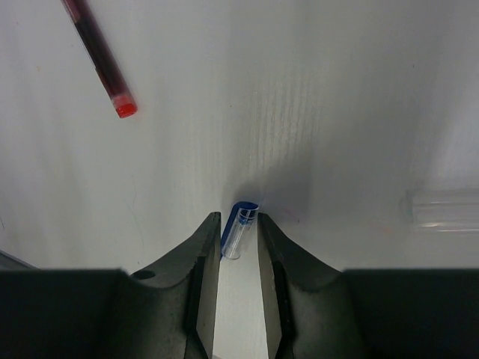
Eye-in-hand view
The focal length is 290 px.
Q: Figure out the distance from the fingertips to the red cap seen at (123, 104). Roughly is fine. Don't use digits.
A: three inches
Q: Does the end effector need a leftward or rightward shift to align with the red pen seen at (108, 72)?
A: left
Q: 6 inches forward along the gripper axis — would that still leave it short of the red pen seen at (108, 72)? Write 1 for yes and 0 for no.
A: 0
